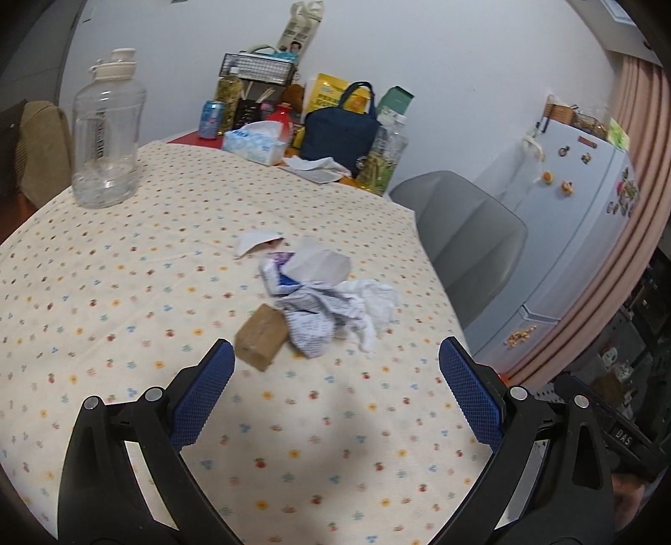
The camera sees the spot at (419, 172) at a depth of 105.7 cm.
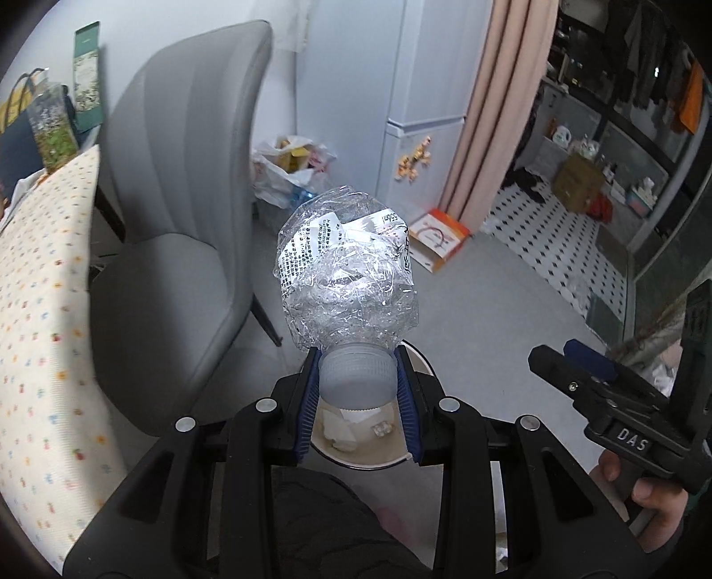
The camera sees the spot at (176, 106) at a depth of 36.6 cm.
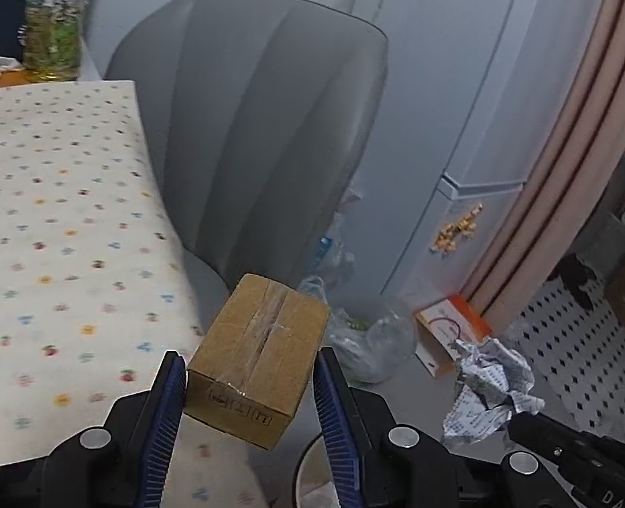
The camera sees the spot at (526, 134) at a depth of 97.2 cm.
